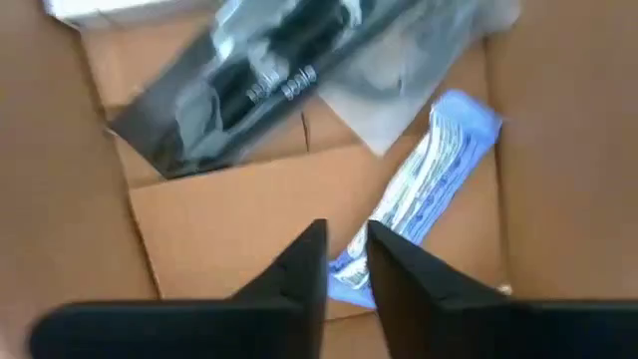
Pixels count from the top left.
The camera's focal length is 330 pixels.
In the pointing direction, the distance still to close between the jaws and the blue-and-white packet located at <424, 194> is 3 inches.
